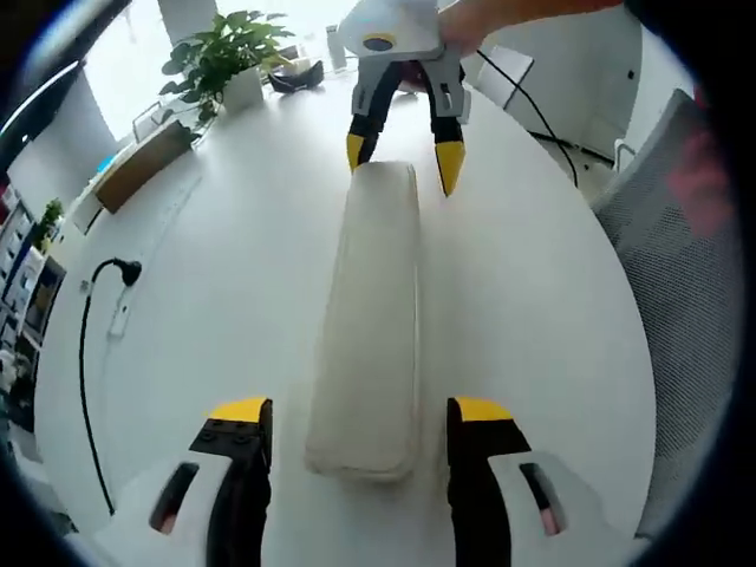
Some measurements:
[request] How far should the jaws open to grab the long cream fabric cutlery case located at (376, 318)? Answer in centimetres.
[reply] Somewhere near 5.5cm.
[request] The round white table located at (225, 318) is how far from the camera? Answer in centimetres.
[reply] The camera is 18.3cm from the round white table located at (225, 318).
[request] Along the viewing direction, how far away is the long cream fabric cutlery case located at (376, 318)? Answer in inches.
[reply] The long cream fabric cutlery case located at (376, 318) sits about 5.3in away.
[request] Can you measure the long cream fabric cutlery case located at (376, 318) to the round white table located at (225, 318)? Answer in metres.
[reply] approx 0.133m
